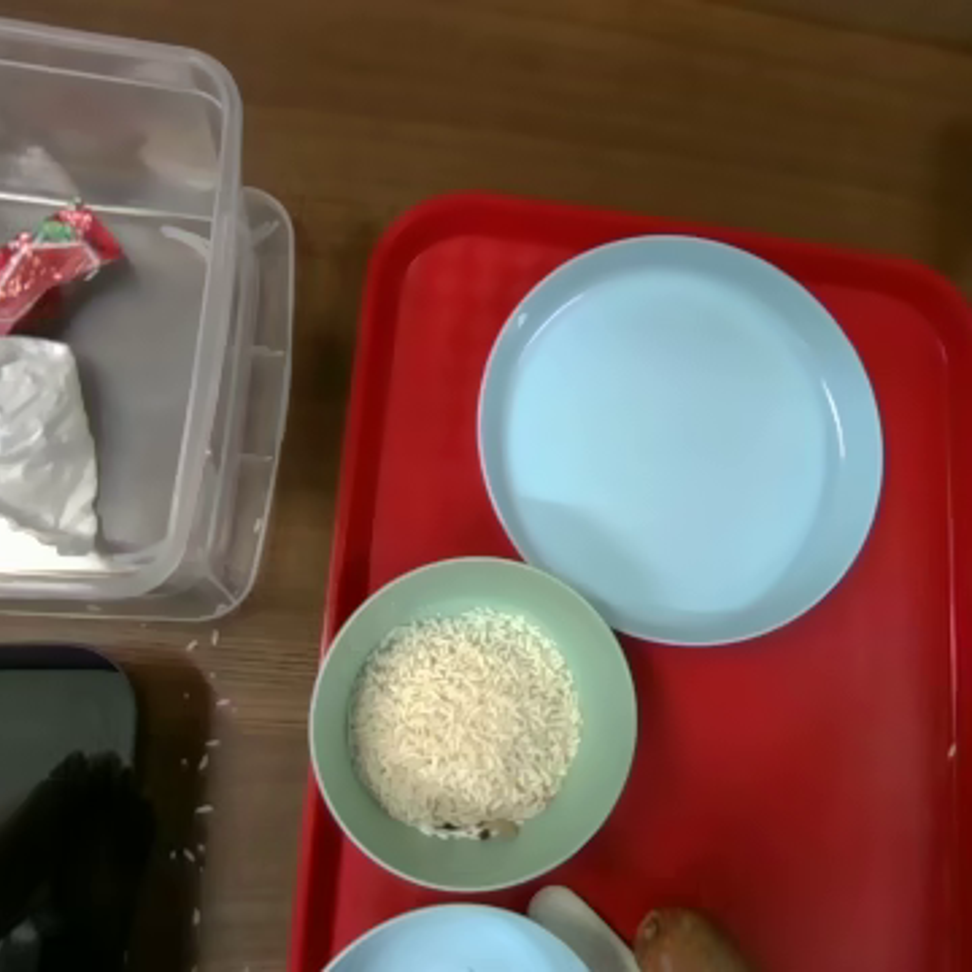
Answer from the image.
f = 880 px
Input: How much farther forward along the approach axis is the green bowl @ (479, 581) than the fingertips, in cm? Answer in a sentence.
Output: It's 22.3 cm.
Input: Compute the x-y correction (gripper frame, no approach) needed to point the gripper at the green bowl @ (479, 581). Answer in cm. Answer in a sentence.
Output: Go 3.5 cm left and 11.2 cm down.
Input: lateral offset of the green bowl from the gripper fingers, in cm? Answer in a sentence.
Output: That's 3.5 cm left.
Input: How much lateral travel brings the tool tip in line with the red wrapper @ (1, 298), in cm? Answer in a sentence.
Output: My estimate is 22.5 cm left.
